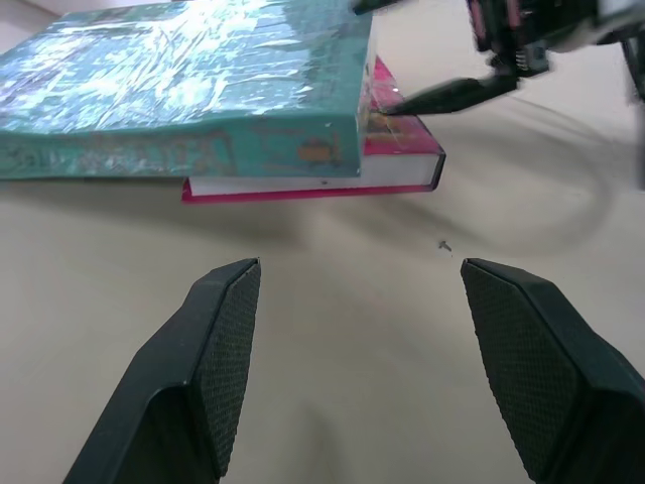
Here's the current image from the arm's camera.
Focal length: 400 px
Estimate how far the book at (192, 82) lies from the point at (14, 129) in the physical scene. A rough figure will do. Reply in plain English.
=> The distance is about 9cm.
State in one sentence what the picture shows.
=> The picture shows a wrist-camera view of two dark gripper fingers in front of a stack of two objects on a pale surface, with another dark mechanical gripper beside the stack.
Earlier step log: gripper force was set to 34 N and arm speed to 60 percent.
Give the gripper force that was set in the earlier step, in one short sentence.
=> The gripper force was set to 34 N.
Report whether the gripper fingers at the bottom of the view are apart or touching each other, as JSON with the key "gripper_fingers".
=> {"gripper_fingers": "apart"}
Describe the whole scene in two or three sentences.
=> A shiny teal box-like object, possibly a thick book, rests on top of a book with a pink-red cover on a pale, plain surface. Two dark gripper fingers with textured inner faces reach in from the bottom of the view. At the upper right, another dark mechanical gripper is next to the stack, slightly blurred.
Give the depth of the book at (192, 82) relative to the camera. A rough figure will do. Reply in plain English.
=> Approximately 20cm.
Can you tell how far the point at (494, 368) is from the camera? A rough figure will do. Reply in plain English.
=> Roughly 8cm from the viewpoint.
